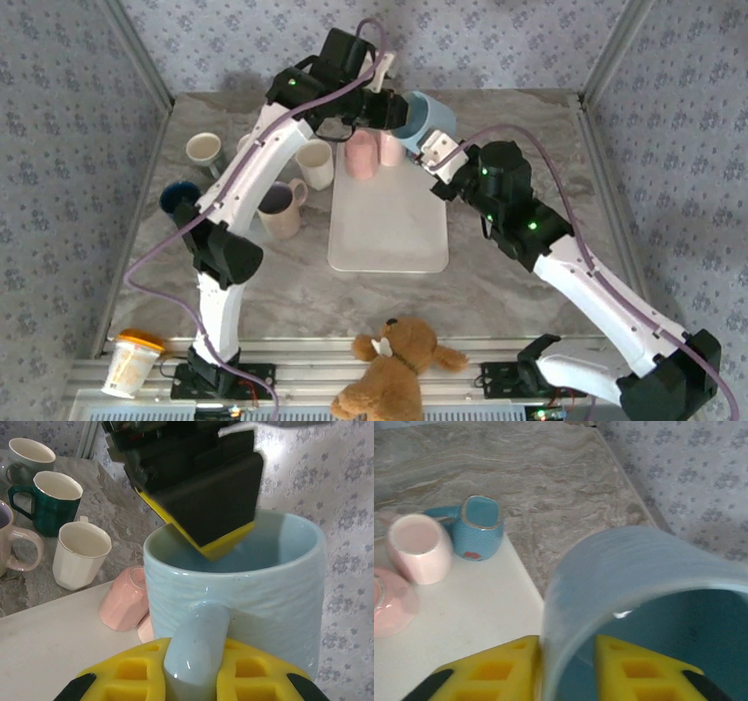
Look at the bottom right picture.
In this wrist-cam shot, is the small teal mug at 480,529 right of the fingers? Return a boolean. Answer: False
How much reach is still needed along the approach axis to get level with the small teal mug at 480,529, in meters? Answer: 0.215
